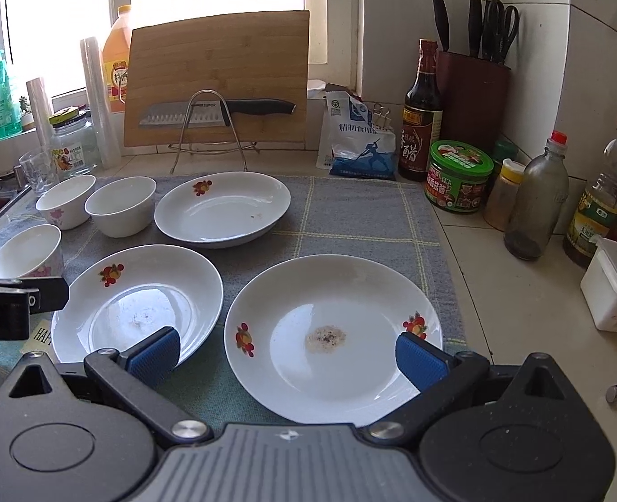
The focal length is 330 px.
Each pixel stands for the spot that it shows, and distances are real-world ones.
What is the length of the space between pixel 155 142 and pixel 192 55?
0.573ft

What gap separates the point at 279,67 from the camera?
50.2 centimetres

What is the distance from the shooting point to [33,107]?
19.68 inches

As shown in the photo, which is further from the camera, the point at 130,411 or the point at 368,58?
the point at 368,58

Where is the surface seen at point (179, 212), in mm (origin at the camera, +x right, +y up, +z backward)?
(-174, 53, -428)

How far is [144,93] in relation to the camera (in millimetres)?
516

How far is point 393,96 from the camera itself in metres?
0.57

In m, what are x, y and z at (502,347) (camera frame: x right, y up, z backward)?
(0.189, -0.092, -0.275)

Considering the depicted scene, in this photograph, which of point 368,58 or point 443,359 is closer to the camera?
point 443,359

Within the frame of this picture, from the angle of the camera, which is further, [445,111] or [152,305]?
[445,111]

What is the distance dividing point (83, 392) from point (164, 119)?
0.57 metres

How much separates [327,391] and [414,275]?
17.1 cm

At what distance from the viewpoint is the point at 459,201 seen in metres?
0.45

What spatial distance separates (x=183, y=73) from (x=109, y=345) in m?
0.48

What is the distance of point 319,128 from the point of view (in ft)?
1.96

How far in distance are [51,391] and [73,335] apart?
257 millimetres

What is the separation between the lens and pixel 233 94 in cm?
51.5

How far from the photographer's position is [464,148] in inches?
18.61

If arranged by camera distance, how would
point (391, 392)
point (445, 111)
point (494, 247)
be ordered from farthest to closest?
1. point (445, 111)
2. point (494, 247)
3. point (391, 392)

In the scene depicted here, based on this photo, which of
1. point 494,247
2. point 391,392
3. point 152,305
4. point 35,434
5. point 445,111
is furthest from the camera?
point 445,111

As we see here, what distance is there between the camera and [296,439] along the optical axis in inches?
2.09

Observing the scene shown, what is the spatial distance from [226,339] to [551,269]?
1.354 feet

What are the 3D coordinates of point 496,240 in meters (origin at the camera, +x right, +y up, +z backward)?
(0.263, 0.016, -0.414)
